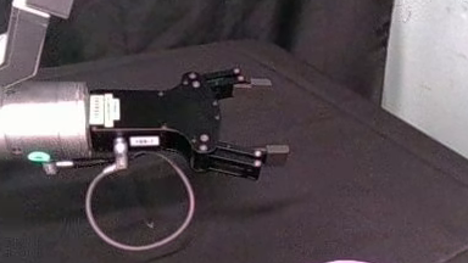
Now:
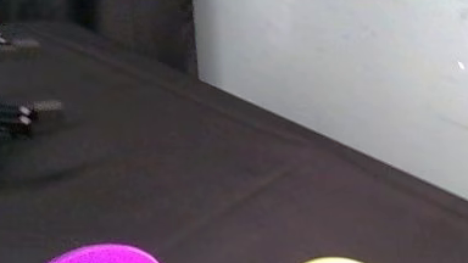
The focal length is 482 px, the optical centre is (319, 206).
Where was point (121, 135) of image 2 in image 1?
[321, 170]
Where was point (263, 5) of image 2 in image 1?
[460, 36]
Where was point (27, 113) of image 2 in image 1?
[258, 156]
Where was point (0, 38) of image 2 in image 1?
[240, 76]
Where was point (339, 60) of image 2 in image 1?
out of view
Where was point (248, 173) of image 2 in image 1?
[448, 231]
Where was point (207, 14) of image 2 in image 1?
[396, 39]
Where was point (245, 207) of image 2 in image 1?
out of view
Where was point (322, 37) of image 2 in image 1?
out of view
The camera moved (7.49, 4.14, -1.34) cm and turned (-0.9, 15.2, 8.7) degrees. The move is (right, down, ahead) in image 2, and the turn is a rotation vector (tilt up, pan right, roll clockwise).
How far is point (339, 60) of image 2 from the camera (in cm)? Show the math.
Same point in image 1: out of view, so can't triangulate
Estimated depth ≈ 84.0 cm
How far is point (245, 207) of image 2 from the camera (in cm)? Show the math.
Same point in image 1: out of view, so can't triangulate
Estimated depth ≈ 44.9 cm
